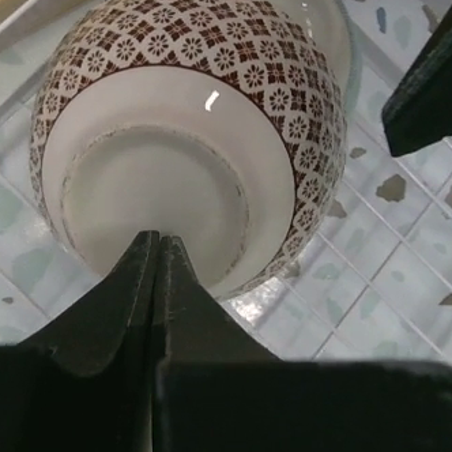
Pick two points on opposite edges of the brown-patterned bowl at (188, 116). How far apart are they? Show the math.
Real size ≈ 9.8 cm
Opposite edges: (37, 103), (343, 164)
Apparent size = √((343 − 37)² + (164 − 103)²) = 312 px
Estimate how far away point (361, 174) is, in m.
0.296
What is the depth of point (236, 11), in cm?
15.7
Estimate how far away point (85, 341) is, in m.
0.078
